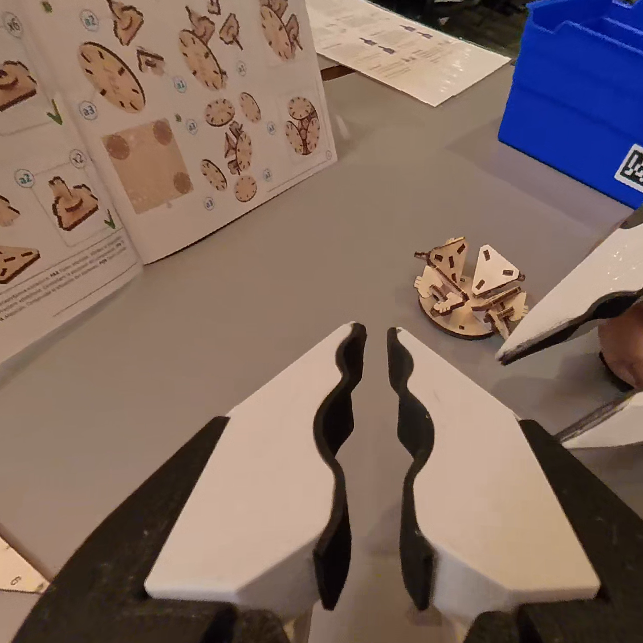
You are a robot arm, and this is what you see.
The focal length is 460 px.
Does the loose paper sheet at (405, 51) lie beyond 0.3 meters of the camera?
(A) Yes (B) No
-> (A)
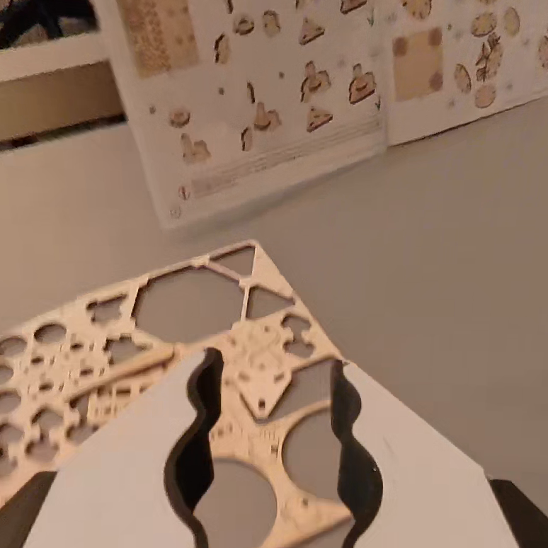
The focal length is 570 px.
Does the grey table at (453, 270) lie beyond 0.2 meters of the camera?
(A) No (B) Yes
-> (B)
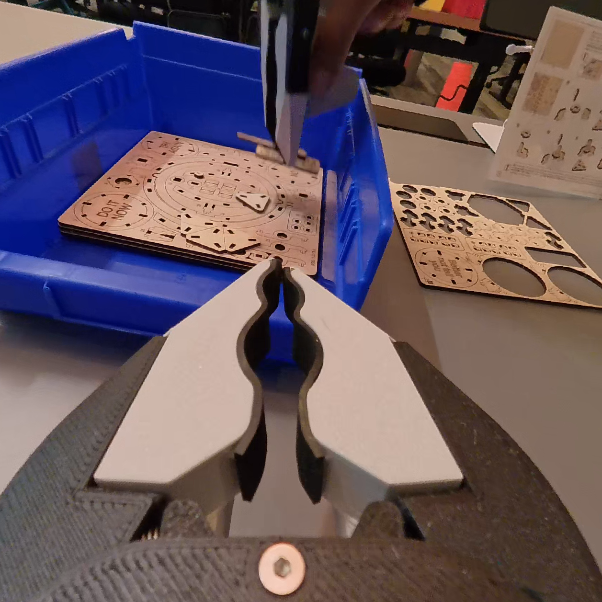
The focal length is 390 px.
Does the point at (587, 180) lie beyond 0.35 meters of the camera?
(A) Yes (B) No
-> (A)
